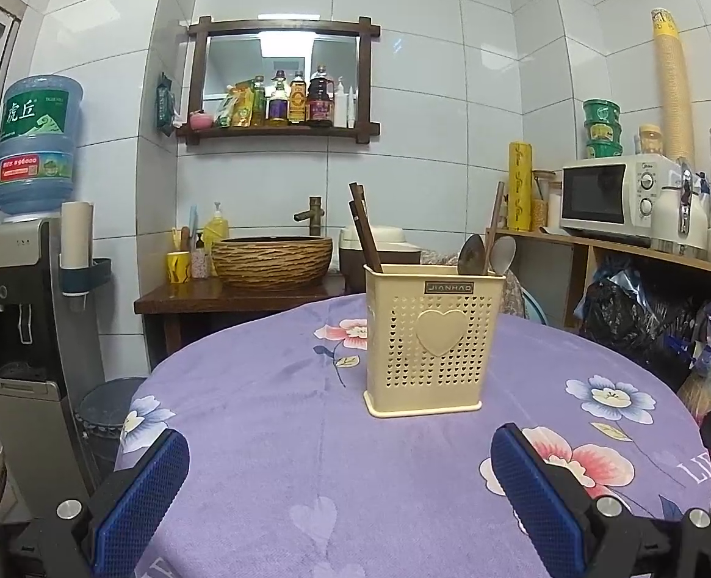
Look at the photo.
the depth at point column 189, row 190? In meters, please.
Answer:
1.314 meters
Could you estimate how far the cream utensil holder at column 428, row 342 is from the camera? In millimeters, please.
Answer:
369 millimeters
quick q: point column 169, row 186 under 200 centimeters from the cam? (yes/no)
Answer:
yes
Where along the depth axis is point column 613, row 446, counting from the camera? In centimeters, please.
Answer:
30.2 centimeters
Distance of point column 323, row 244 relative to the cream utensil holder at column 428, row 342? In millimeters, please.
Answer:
755 millimeters
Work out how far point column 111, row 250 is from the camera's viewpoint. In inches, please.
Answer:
36.6 inches
